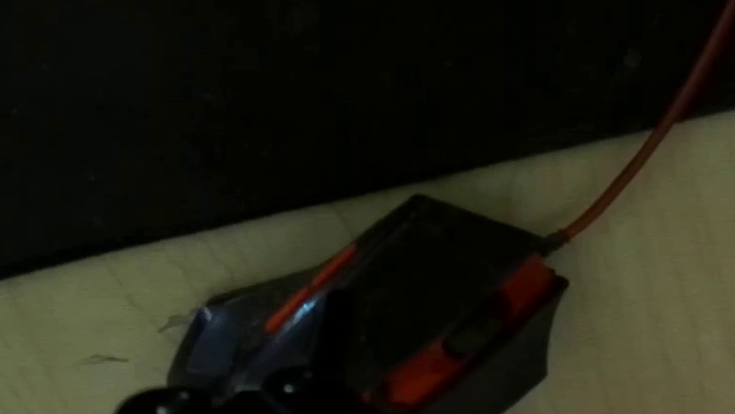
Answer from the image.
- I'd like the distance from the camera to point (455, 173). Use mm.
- 185 millimeters
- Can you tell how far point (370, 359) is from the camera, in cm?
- 17.3 centimeters
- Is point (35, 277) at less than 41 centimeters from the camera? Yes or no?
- yes
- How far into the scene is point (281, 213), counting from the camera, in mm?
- 191 millimeters
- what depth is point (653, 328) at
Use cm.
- 20.6 centimeters
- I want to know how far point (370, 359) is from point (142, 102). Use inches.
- 3.3 inches
